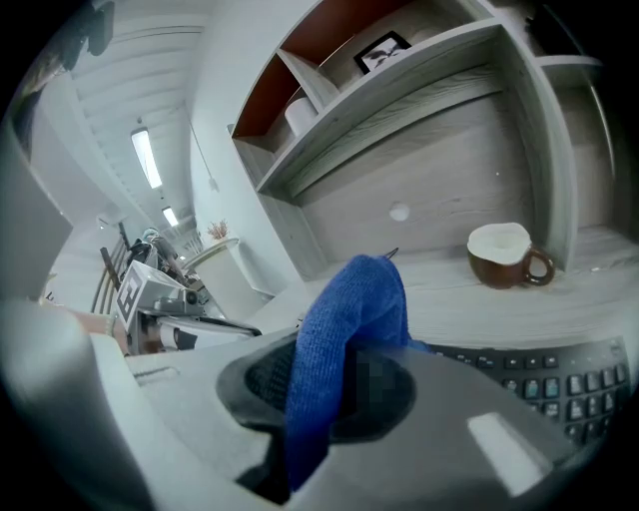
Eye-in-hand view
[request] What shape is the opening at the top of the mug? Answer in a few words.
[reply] Rounded, with a wavy rim
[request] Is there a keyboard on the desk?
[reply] Yes, there is a keyboard on the desk.
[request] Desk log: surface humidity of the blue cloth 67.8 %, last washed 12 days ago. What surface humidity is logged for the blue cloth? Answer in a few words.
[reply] 67.8 %
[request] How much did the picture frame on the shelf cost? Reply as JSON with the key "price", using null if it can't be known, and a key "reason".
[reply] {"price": null, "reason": "The photo doesn't show what the frame cost."}
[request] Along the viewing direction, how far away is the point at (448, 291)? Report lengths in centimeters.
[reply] That's 19.2 centimetres.
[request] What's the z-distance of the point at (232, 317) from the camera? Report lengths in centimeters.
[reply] I'd say 98.9 centimetres.
